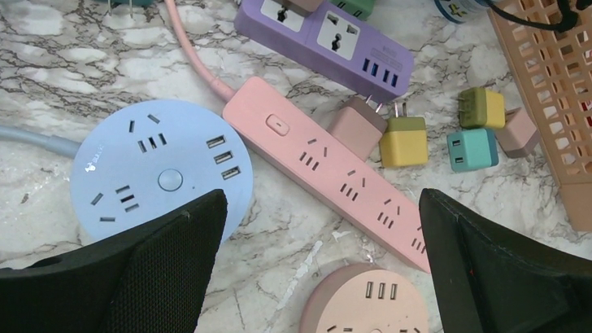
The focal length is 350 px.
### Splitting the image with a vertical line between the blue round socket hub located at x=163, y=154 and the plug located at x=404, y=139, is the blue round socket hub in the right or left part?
left

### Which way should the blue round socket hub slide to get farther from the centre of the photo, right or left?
left

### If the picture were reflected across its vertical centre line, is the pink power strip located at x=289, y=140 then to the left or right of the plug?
right

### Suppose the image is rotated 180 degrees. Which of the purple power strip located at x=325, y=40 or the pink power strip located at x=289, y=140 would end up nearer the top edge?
the pink power strip

